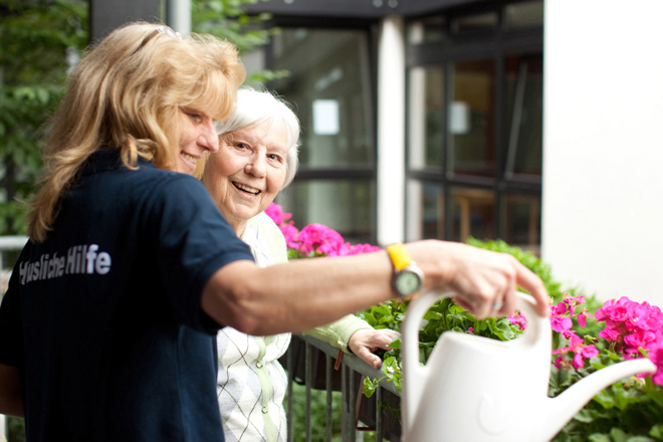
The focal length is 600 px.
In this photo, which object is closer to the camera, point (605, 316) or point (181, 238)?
point (181, 238)

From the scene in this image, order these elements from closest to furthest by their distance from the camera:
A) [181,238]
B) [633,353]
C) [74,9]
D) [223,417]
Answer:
[181,238] → [633,353] → [223,417] → [74,9]

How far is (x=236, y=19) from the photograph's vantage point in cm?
580

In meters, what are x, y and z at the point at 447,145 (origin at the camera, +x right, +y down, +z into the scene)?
(1.17, -0.77, 6.04)

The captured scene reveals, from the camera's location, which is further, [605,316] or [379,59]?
[379,59]

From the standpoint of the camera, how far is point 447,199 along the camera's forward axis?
6113 millimetres

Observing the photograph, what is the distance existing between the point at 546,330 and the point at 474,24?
17.5 feet

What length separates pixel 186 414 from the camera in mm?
844

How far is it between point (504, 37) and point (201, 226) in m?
5.05

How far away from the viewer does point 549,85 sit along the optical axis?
4484 millimetres

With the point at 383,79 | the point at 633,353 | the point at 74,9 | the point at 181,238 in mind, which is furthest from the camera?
the point at 383,79

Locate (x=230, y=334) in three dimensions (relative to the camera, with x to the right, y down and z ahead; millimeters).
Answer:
(-214, 240, 1271)

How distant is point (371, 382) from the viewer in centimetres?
121

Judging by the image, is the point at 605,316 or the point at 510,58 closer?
the point at 605,316

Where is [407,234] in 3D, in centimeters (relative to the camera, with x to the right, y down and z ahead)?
(86, 15, 676)

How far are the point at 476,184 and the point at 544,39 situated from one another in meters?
1.52

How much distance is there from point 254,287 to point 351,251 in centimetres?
139

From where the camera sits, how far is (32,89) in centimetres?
339

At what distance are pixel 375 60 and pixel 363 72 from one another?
183mm

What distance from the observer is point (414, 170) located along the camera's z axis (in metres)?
6.57

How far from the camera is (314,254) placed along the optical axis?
2.14m

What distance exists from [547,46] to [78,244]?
4371 millimetres

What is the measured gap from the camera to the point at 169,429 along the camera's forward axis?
32.6 inches
